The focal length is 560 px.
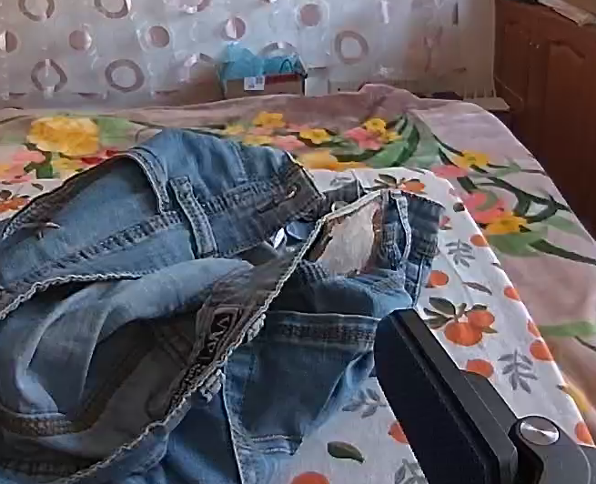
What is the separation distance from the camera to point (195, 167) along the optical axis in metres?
0.267

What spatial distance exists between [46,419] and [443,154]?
1.069m

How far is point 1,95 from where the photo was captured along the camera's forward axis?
6.603 ft

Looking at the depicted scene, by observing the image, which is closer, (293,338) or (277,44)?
(293,338)

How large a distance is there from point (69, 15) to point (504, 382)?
212.5 cm

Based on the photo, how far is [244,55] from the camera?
2.037 meters

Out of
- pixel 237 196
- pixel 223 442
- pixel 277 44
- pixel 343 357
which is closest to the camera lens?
pixel 223 442

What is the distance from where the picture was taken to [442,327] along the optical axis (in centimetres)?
29.1

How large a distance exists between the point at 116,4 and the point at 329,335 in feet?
6.704

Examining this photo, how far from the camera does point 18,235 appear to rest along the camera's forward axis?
20.8 cm

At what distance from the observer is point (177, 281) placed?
20.8 cm

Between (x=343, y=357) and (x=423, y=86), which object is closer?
(x=343, y=357)

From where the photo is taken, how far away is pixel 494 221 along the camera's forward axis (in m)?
0.878

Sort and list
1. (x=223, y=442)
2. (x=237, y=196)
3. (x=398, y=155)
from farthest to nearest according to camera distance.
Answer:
(x=398, y=155) > (x=237, y=196) > (x=223, y=442)

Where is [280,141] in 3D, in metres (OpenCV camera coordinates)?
(-0.035, -0.214, 1.197)

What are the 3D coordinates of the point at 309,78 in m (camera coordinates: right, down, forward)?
(0.056, -0.623, 2.112)

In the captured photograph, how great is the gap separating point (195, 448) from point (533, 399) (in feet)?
0.510

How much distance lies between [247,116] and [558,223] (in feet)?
2.546

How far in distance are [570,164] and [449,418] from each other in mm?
1924

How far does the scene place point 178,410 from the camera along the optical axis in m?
0.173

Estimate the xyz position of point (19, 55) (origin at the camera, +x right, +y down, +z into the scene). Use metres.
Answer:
(-1.091, -0.735, 1.945)

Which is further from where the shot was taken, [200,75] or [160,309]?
[200,75]

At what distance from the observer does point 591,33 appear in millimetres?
1500
